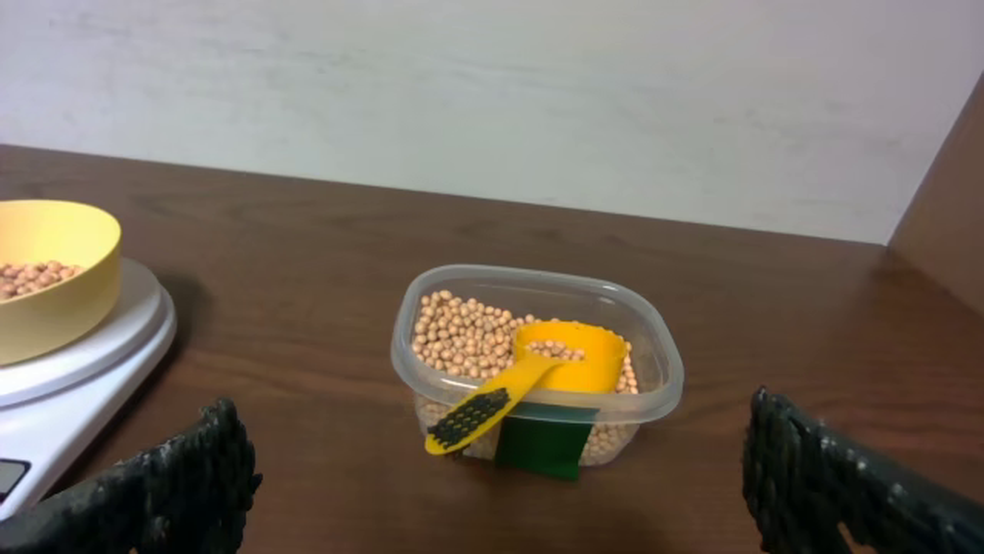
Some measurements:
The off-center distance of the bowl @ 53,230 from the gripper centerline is 10.8 inches to the left.
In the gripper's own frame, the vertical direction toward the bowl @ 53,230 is down.
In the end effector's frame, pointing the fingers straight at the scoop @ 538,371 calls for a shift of 1.0 inches to the right and 2.9 inches down.
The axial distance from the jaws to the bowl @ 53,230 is 8.6 inches.
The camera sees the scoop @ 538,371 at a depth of 9.7 inches.
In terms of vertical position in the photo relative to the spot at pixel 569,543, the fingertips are further up.
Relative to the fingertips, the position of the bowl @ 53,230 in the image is higher.
